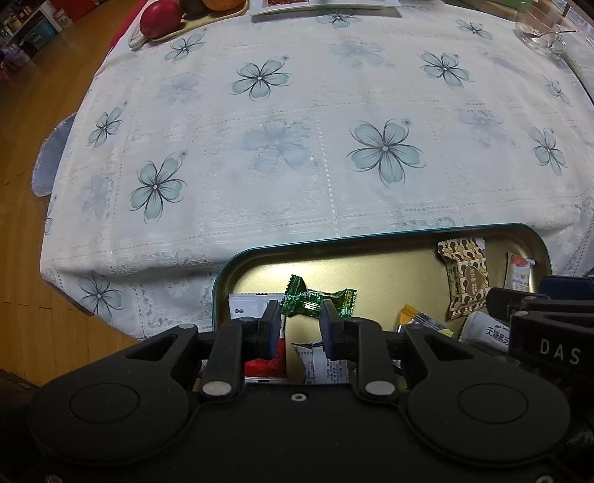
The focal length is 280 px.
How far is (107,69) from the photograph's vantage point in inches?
14.77

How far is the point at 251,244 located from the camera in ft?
0.841

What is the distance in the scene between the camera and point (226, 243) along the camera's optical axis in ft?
0.851

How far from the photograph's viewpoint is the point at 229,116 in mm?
297

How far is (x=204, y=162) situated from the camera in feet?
0.935

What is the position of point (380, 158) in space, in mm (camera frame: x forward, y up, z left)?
(264, 86, -82)

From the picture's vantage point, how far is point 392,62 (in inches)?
11.76

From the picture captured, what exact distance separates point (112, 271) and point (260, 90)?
283 mm

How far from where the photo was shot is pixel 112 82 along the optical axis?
1.173 feet

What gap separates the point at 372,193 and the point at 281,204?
8.8 centimetres

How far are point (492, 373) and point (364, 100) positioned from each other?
1.002ft

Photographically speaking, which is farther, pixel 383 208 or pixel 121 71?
pixel 121 71

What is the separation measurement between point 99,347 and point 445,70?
135.5 centimetres

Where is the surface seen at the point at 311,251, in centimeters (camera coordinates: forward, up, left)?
(23.3, -0.8, -1.0)

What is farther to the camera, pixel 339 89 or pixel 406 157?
pixel 339 89

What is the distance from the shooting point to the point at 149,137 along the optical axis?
30.5cm

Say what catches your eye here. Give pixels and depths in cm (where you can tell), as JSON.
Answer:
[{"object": "orange candy", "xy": [412, 316], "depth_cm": 20.5}, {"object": "brown patterned packet", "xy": [465, 279], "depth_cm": 20.5}, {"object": "green candy", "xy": [316, 299]}, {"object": "red apple", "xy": [160, 16]}, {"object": "gold tin tray", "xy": [371, 271], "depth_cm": 23.4}, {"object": "floral white tablecloth", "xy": [297, 130], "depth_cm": 28.3}]

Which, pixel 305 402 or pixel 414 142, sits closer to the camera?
pixel 305 402
